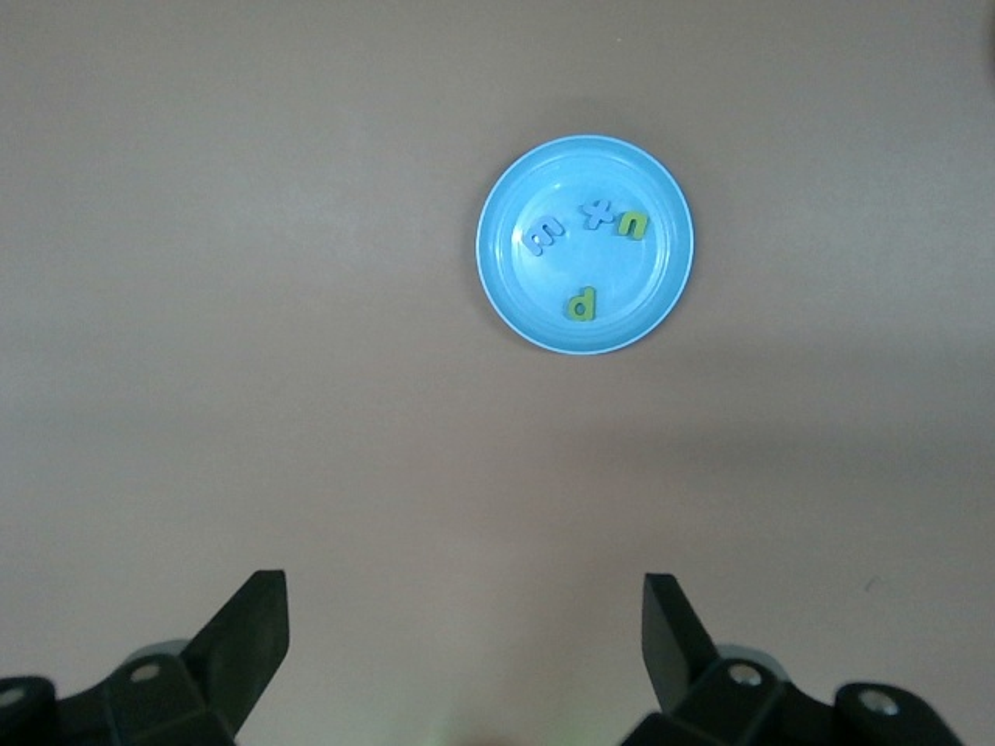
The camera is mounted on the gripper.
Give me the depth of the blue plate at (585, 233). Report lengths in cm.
57.0 cm
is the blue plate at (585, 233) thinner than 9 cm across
No
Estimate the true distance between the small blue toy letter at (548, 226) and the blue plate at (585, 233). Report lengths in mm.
36 mm
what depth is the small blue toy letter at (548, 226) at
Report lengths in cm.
56.8 cm
